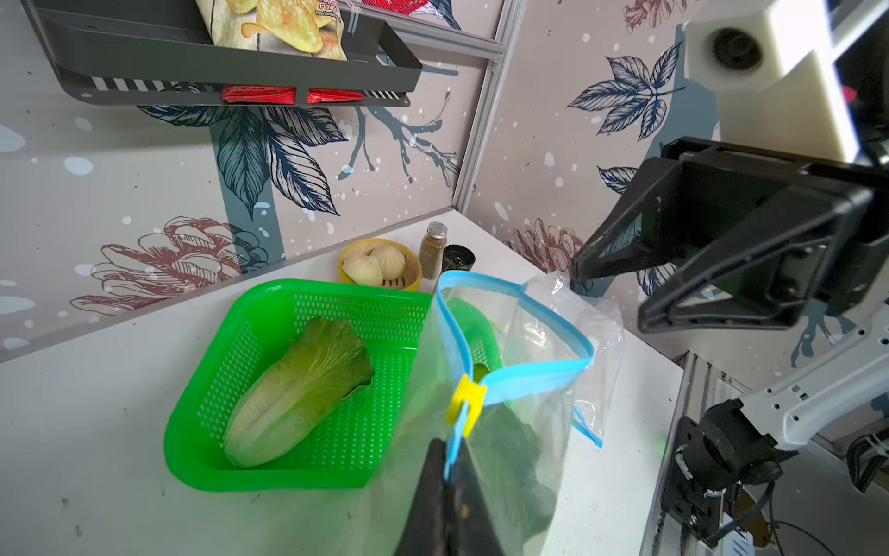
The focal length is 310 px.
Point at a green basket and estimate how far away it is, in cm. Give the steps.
Pixel: (334, 460)
Endpoints: (262, 489), (322, 282)
Size in pixels = sqrt((322 - 262)^2 + (489 - 282)^2) = 216 px
Actual size: about 26.3 cm
Distance = focal length * actual size / size in pixels = 310 * 26.3 / 216 = 37.7 cm
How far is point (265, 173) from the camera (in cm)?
57.6
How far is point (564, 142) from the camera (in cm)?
78.6
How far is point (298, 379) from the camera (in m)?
0.36
